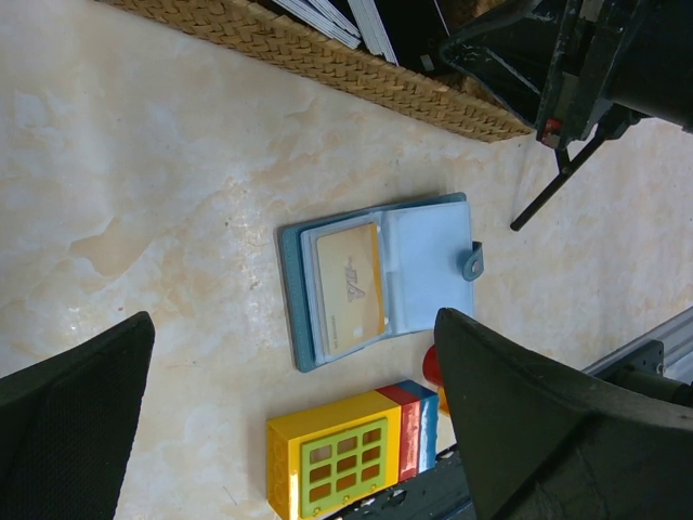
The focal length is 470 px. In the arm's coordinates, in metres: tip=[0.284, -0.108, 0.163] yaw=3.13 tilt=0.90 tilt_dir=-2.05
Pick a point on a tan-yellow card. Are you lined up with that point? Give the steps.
Tan-yellow card: at (348, 248)
Where the gripper would land if it went straight down: (173, 271)
Offset right in the picture ≈ 0.118 m
Offset up in the picture ≈ 0.009 m
Picture right, in the arm's axes = (cos(yaw), sin(yaw)) = (cos(3.13), sin(3.13)) = (-1.000, 0.012)
Picture up, in the arm's axes = (-sin(yaw), cos(yaw)) = (-0.012, -1.000)
Move = offset right × picture right + offset up × picture up = 0.118 × (-1.000, 0.012) + 0.009 × (-0.012, -1.000) = (-0.118, -0.008) m
Target = tip + move = (0.284, -0.108) + (-0.118, -0.008) = (0.166, -0.116) m
Distance to move = √((-0.118)² + (-0.008)²) = 0.118 m
Lined up (within 0.02 m)? 0.118 ≥ 0.02, so no
